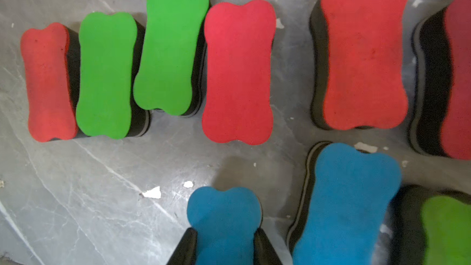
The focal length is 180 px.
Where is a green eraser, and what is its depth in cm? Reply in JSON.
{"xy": [177, 2], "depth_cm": 10.7}
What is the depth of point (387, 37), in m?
0.088
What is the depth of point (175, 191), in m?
0.130
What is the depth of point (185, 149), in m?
0.127
